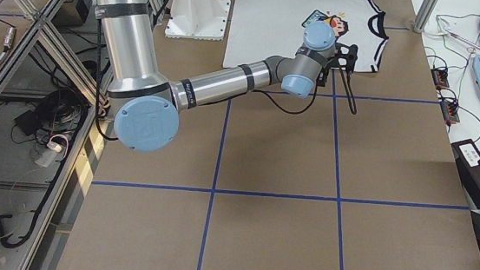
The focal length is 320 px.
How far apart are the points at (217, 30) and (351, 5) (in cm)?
65.3
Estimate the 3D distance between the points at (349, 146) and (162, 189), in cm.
63.7
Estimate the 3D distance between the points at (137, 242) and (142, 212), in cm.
8.6
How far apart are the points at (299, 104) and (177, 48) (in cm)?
58.9
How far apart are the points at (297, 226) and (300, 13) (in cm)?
95.8
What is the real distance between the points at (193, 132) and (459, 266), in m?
0.92
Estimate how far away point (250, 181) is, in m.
1.04
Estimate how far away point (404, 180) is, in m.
1.04
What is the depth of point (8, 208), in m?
1.70
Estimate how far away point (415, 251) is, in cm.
91.8
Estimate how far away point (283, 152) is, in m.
1.10
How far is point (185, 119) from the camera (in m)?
1.18
